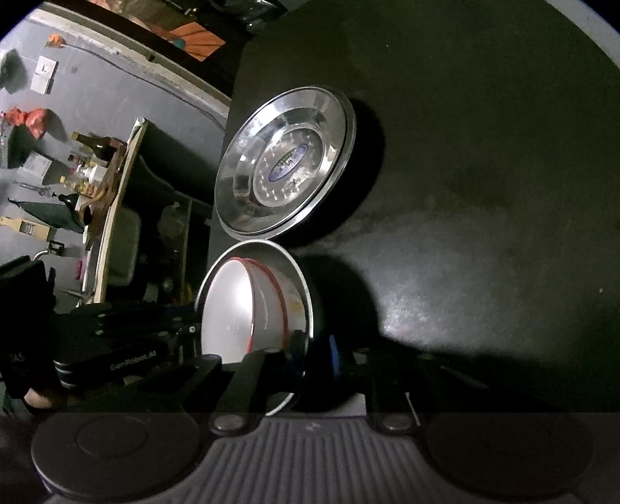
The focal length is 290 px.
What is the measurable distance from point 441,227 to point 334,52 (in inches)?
10.65

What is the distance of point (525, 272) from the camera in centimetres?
13.3

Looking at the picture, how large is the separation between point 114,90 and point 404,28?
97.8 cm

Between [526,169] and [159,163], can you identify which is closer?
[526,169]

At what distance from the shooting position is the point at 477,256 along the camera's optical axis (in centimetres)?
15.3

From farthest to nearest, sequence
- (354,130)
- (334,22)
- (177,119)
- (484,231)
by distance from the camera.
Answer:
(177,119), (334,22), (354,130), (484,231)

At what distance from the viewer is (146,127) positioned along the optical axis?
0.871 metres

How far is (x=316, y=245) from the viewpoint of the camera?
0.227 metres

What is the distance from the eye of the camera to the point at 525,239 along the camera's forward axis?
0.136 meters

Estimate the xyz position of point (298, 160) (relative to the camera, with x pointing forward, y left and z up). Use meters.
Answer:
(0.256, 0.012, 0.099)

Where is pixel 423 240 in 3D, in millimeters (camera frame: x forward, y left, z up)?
(177, -73, 17)

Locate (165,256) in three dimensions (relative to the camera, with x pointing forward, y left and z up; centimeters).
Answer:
(110.7, 61.4, 4.5)

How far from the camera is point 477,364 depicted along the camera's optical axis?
13.8cm

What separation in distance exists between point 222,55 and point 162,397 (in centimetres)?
184.3

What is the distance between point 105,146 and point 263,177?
1.052 meters

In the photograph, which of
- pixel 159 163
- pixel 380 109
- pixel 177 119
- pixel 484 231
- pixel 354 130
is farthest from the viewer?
pixel 159 163

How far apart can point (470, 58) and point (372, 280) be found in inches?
8.66

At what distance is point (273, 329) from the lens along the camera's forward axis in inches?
5.57

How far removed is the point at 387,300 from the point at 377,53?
0.855 ft

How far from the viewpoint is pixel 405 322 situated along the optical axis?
0.171m

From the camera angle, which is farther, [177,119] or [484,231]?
[177,119]

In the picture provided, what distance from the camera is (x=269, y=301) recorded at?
0.484 feet

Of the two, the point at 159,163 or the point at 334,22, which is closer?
the point at 334,22
